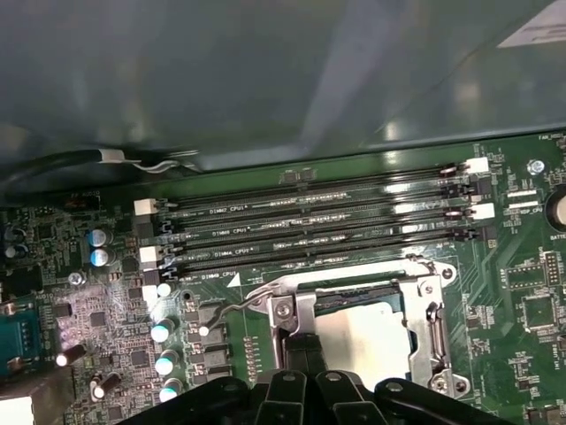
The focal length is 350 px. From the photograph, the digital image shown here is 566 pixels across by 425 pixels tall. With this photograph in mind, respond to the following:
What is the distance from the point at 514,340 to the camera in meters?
0.173

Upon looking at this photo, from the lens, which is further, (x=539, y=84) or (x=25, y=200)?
(x=25, y=200)

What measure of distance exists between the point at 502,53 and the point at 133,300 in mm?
166

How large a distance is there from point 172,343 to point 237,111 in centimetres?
11.9

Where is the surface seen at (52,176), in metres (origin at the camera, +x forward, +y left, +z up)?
(0.128, 0.084, 0.015)

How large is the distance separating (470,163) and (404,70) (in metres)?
0.097

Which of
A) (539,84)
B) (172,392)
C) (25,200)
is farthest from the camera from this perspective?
(172,392)

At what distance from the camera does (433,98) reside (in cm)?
10.1

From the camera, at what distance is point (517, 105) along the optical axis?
0.120 metres

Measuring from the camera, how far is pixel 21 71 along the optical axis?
0.063 meters

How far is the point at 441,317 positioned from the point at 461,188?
6.2 centimetres

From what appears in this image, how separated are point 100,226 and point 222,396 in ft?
0.346

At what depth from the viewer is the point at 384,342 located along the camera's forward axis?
6.42 inches

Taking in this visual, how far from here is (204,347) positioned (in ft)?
0.538

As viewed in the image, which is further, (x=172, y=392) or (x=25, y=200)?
(x=172, y=392)

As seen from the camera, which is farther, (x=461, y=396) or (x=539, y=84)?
(x=461, y=396)

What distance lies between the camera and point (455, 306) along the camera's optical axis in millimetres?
172

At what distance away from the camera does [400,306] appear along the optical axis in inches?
6.48

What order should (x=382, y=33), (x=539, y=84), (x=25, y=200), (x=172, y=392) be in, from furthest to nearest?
1. (x=172, y=392)
2. (x=25, y=200)
3. (x=539, y=84)
4. (x=382, y=33)

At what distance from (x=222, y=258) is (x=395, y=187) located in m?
0.090

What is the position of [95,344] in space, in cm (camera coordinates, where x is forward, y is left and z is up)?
(16.4, 8.7, -6.1)

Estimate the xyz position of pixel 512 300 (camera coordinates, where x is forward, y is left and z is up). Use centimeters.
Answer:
(17.3, -11.5, -4.2)

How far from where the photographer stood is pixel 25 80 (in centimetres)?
6.6
